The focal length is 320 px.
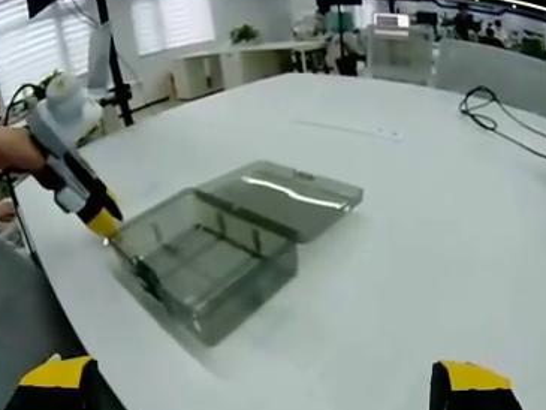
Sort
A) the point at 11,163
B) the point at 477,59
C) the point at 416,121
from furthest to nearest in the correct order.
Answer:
the point at 477,59 → the point at 416,121 → the point at 11,163

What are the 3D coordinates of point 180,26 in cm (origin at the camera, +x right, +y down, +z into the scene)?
(-150.0, -297.9, 448.3)

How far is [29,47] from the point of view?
10.088 ft

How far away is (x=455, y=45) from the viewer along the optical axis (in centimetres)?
93.1

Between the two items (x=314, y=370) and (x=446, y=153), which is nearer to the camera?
(x=314, y=370)

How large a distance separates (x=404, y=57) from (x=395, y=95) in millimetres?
1279

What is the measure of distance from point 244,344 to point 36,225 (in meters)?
0.440

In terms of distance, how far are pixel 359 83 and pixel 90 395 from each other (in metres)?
1.174

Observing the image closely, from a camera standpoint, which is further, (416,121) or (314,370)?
(416,121)

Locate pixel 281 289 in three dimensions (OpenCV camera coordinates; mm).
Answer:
(8, 75, 275)

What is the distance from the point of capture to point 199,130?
716mm

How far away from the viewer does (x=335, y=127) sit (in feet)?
2.089

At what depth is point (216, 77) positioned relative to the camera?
15.153 ft

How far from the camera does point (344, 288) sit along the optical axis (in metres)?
0.269

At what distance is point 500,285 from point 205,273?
0.954 feet

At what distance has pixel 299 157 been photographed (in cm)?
51.8

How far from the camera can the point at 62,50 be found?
3.424 m

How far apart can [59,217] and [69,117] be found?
0.827 feet

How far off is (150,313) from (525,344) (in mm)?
332

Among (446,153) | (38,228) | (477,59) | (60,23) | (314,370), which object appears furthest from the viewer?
(60,23)

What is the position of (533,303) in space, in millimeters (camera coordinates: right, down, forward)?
(244, 86, 211)

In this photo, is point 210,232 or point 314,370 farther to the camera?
point 210,232

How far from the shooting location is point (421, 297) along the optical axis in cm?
24.6
